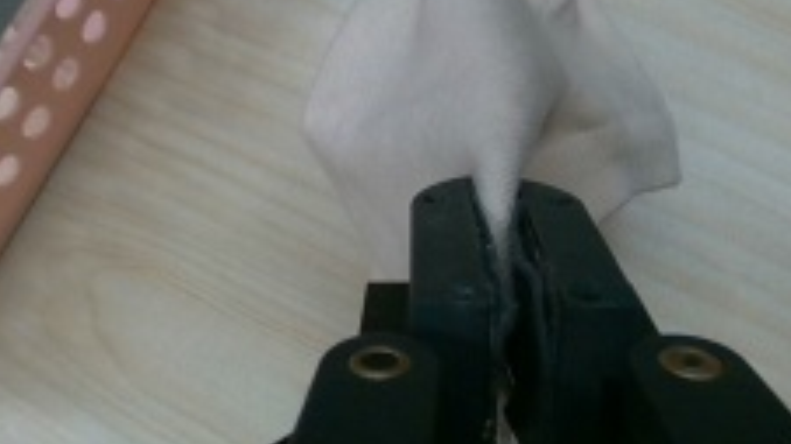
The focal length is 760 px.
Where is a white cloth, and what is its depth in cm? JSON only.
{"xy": [481, 82], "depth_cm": 12.1}
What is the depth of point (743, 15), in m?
0.229
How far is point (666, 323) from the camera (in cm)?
21.0
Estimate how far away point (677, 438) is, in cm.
6.1
